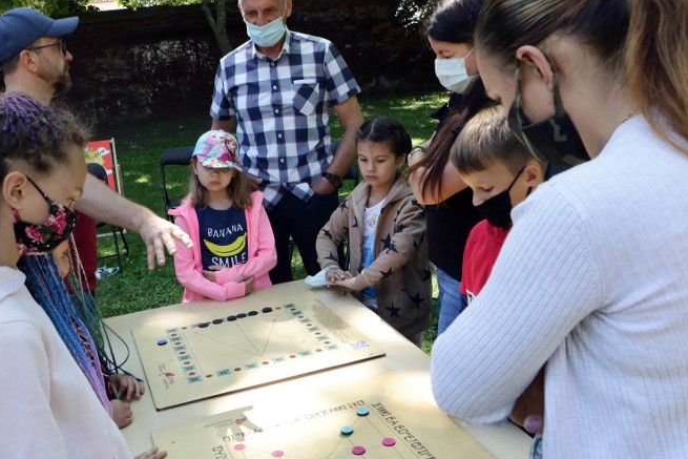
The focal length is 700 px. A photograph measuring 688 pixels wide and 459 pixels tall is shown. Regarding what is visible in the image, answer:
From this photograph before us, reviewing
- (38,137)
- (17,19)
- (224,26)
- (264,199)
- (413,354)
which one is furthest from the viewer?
(224,26)

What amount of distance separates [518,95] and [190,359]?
1.47 metres

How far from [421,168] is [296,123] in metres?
1.16

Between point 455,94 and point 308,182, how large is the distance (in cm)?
108

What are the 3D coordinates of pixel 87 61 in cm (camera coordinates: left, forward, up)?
(468, 1250, 307)

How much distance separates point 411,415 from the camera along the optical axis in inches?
69.6

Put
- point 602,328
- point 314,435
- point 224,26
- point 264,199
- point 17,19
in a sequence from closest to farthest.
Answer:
point 602,328 → point 314,435 → point 17,19 → point 264,199 → point 224,26

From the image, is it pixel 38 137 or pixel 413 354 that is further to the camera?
pixel 413 354

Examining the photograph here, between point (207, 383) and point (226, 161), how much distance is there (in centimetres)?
130

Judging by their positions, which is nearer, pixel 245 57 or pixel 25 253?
pixel 25 253

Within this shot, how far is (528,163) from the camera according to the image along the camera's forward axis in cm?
207

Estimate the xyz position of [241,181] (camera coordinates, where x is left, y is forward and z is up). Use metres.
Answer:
(0.47, 3.14, 0.22)

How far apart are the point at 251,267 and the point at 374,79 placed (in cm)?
1198

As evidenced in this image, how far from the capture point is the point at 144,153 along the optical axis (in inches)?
412

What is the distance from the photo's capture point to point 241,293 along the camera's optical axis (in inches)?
109

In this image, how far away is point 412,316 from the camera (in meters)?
3.01

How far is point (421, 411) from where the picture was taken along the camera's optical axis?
1.78 meters

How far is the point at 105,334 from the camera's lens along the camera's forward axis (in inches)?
85.4

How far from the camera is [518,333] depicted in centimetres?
95

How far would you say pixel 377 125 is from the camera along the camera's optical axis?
119 inches

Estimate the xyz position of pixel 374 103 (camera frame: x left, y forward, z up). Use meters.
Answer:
(-0.58, 13.43, 2.43)

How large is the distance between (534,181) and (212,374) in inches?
43.8

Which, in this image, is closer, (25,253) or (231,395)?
(25,253)
